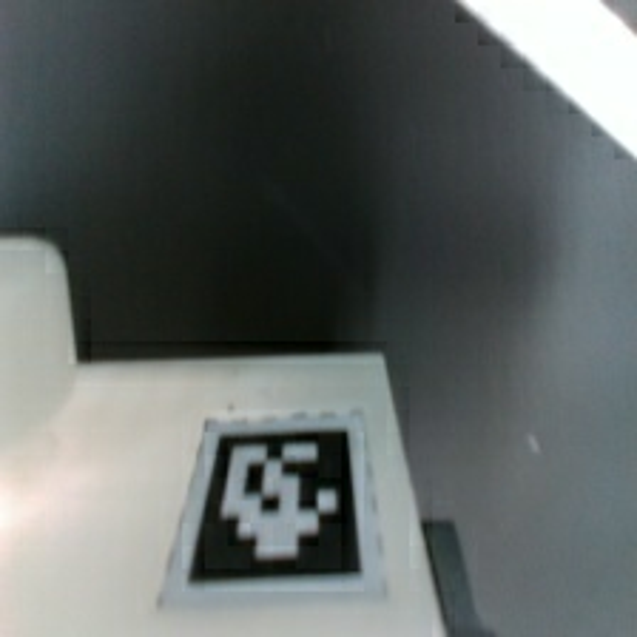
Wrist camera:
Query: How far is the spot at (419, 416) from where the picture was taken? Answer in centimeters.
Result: I'd say 10 cm.
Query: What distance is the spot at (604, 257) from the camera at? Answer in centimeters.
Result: It's about 10 cm away.
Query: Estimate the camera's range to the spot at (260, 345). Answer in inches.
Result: 4 in, roughly.
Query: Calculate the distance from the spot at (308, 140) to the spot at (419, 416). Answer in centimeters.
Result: Close to 4 cm.
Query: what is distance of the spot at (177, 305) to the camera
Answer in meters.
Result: Maybe 0.10 m.
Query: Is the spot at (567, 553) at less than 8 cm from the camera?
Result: No.
